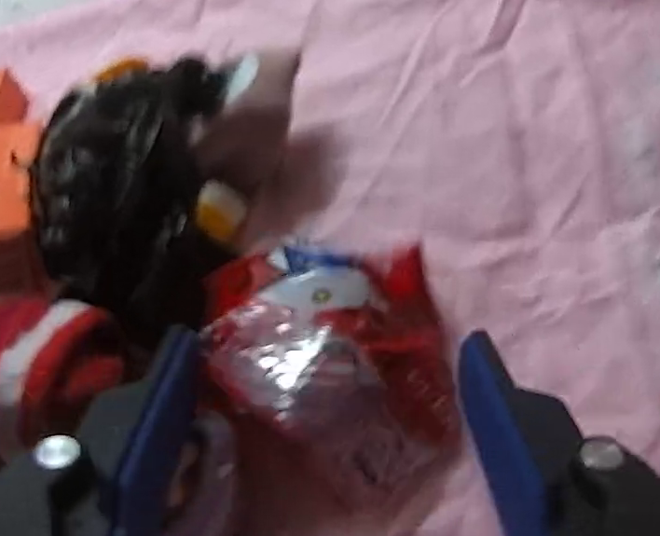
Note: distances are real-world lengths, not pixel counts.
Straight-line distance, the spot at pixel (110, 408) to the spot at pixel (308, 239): nine centimetres.
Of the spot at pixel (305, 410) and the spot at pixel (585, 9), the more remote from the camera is the spot at pixel (585, 9).
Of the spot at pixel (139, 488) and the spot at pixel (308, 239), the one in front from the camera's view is the spot at pixel (139, 488).
